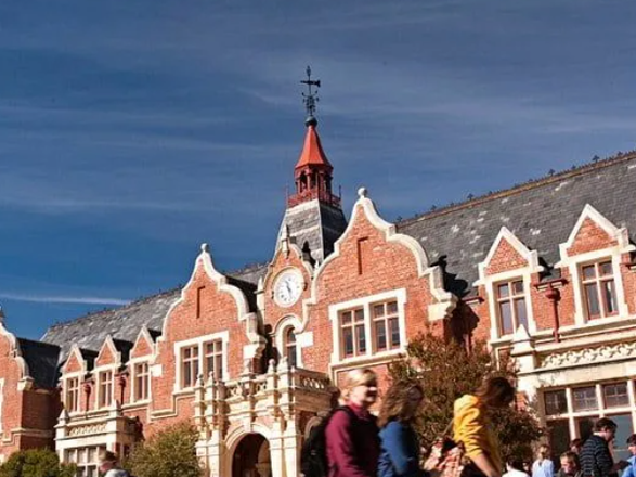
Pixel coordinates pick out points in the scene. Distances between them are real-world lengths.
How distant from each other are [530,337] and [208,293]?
13178 millimetres

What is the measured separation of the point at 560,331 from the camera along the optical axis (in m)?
24.2

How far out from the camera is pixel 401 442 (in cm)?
616

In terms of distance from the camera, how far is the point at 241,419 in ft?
88.1

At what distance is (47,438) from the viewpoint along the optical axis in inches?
1456

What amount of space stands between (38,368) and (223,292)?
12029mm

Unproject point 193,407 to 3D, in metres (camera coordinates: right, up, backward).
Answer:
(-4.33, -5.89, -29.51)

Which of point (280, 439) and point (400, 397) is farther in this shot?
point (280, 439)

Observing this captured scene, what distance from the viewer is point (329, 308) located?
28739 millimetres

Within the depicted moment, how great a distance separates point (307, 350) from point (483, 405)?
74.0 ft

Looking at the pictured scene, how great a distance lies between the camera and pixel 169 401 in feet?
106

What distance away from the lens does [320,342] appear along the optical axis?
28.7m

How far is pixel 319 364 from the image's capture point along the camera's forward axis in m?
28.4

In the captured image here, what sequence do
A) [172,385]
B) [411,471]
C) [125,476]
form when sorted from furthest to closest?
[172,385]
[125,476]
[411,471]

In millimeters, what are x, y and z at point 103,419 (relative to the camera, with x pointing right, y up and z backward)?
(-8514, -7197, -33172)

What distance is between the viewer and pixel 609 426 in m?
10.4

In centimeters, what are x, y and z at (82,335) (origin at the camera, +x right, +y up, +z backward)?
(-1170, -483, -4167)

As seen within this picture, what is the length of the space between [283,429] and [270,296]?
6.76 metres

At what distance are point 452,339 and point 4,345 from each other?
77.3ft

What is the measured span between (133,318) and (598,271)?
22073 mm

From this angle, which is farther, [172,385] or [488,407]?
[172,385]

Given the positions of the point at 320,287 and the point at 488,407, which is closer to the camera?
the point at 488,407

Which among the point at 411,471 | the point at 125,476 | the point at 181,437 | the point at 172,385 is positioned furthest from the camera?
the point at 172,385
